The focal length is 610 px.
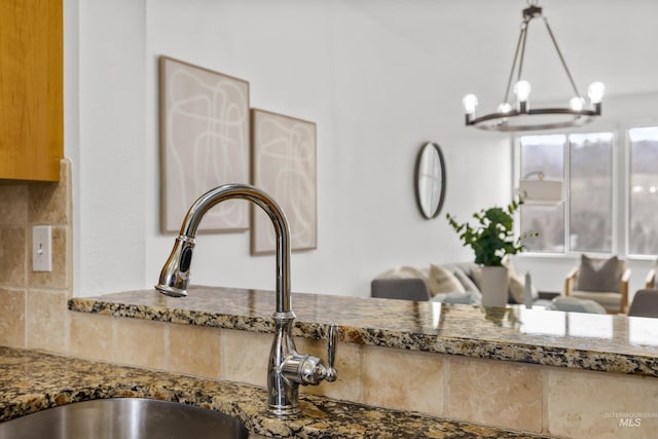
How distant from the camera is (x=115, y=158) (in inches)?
62.7

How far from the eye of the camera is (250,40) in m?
3.33

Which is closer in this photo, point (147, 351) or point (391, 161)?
point (147, 351)

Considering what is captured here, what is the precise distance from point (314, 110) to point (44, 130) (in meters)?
2.57

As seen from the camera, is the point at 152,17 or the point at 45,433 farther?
the point at 152,17

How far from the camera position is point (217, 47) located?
311 centimetres

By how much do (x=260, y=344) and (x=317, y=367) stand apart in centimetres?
23

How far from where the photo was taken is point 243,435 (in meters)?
1.05

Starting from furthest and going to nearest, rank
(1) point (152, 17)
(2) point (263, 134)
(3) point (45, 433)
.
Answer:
(2) point (263, 134), (1) point (152, 17), (3) point (45, 433)

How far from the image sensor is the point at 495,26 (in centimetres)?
474

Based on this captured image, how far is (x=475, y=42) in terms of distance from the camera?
5230 millimetres

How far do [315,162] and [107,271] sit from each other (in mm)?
2414

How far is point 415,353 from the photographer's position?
1.04 m

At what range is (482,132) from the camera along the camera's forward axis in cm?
700

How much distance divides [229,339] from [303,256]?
2538mm

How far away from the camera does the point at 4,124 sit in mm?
1362

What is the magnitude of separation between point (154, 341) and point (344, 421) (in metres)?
0.55

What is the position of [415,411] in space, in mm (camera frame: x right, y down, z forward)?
(147, 326, 1042)

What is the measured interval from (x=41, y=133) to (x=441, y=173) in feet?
15.5

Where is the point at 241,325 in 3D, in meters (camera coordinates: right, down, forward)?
(-0.17, 0.21, 1.20)

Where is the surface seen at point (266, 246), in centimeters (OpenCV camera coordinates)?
(-34, 15, 337)

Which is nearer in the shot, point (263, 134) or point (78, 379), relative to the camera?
point (78, 379)

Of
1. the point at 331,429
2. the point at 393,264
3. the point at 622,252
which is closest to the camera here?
the point at 331,429
